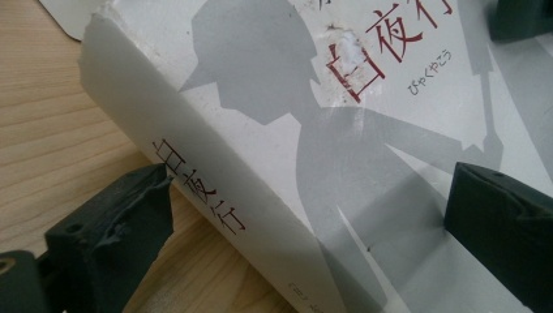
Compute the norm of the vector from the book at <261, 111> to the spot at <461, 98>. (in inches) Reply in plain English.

3.0 in

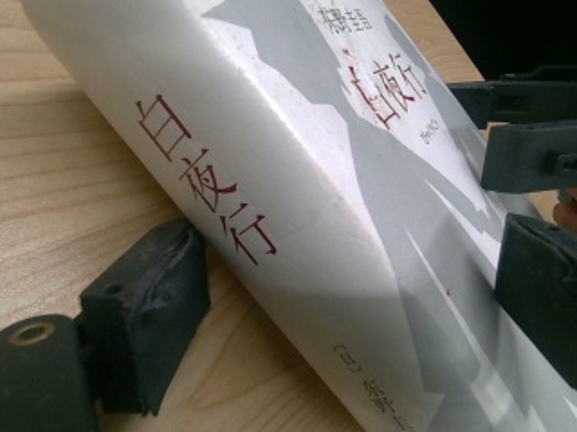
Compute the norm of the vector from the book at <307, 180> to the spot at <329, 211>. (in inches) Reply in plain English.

0.3 in

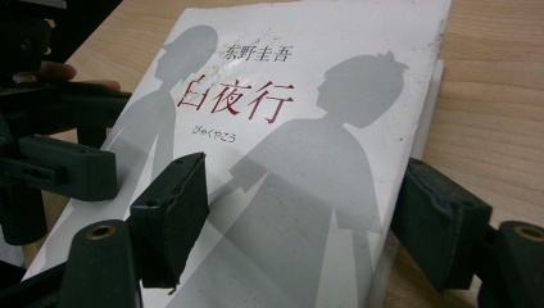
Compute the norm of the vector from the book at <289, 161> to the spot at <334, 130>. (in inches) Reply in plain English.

0.7 in

